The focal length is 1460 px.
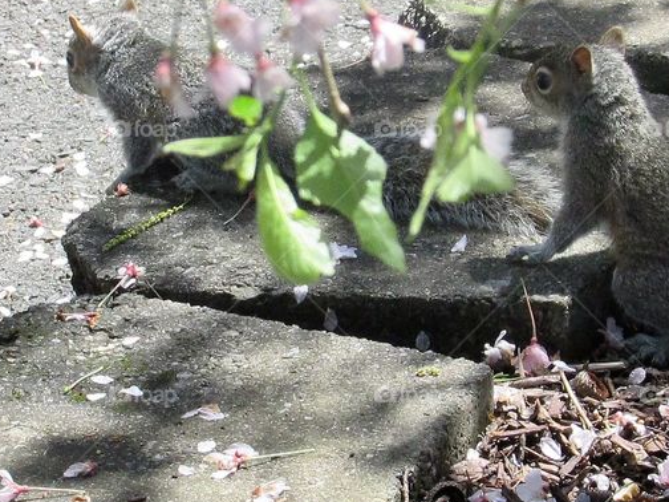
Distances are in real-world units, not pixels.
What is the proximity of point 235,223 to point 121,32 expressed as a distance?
139 centimetres

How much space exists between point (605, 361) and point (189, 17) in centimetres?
345

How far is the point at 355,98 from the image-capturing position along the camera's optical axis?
4.79m

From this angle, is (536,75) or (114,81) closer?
(536,75)

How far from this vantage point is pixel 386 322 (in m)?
3.96

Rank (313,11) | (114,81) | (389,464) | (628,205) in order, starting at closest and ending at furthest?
(313,11), (389,464), (628,205), (114,81)

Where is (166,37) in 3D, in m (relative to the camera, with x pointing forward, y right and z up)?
(5.74, -0.66, 0.83)

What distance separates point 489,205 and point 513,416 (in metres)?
0.73

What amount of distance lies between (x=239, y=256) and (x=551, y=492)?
3.90 ft

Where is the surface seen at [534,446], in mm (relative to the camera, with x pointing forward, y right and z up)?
(3676, 502, -491)

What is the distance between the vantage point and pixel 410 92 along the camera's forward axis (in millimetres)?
4783

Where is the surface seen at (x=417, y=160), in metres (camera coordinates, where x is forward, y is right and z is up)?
(4.35, 0.25, 0.27)

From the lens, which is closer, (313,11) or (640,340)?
(313,11)

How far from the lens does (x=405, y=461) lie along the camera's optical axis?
132 inches

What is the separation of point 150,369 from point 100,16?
3196 millimetres

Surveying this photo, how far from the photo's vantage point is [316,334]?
383cm

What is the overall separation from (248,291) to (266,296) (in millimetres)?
52

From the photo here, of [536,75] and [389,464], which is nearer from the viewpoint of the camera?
[389,464]

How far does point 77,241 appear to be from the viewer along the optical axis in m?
4.38

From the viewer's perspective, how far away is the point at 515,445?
367 cm

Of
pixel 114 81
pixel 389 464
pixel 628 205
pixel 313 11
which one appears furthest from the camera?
pixel 114 81

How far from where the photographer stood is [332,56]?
6.00 m

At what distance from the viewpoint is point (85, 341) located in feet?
12.9
